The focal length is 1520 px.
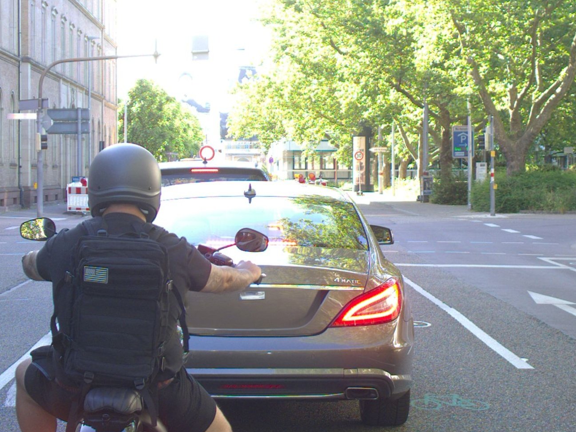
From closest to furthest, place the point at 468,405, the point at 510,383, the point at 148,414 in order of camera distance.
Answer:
1. the point at 148,414
2. the point at 468,405
3. the point at 510,383

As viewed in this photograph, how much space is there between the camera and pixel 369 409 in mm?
8893

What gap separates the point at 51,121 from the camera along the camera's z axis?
63.4 meters

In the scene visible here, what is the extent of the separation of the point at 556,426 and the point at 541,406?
0.73 meters

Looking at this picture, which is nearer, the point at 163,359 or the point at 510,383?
the point at 163,359

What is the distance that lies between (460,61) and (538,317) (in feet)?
131

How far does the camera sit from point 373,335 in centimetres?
801

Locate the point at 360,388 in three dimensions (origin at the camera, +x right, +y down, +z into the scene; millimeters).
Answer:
(378, 889, 7958)

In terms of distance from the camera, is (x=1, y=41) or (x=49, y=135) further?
(x=49, y=135)

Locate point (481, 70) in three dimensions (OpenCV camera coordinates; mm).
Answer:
(7133, -5311, 56251)

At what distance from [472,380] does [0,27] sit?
4456 centimetres

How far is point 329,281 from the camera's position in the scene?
801cm

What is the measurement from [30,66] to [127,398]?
183 ft

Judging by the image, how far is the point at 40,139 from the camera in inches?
2385

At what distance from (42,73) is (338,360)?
53969 millimetres

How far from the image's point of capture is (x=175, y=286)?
498cm

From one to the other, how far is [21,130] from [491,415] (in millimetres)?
49766

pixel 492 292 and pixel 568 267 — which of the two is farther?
pixel 568 267

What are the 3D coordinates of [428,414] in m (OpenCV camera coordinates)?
(0.88, 1.24, 9.64)

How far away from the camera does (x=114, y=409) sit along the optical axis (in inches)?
190

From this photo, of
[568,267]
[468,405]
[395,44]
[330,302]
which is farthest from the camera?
[395,44]

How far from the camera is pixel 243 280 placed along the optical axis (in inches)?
217

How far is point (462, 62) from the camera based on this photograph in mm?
55626
